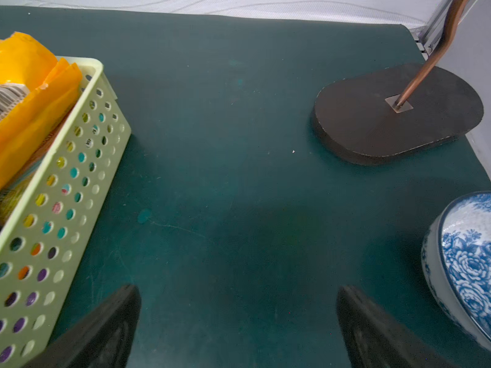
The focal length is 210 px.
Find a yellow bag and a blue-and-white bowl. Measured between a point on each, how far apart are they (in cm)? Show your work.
Yellow bag: pixel (10, 92), depth ≈ 14.9 cm
Blue-and-white bowl: pixel (472, 243), depth ≈ 18.3 cm
Offset across the image ≈ 39.0 cm
Depth offset = 18.3 - 14.9 = 3.4 cm
Straight-line distance = √(offset across the image² + depth offset²) = √(39.0² + 3.4²) = 39.1 cm
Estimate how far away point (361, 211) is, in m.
0.226
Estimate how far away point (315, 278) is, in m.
0.194
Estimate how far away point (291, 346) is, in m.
0.170
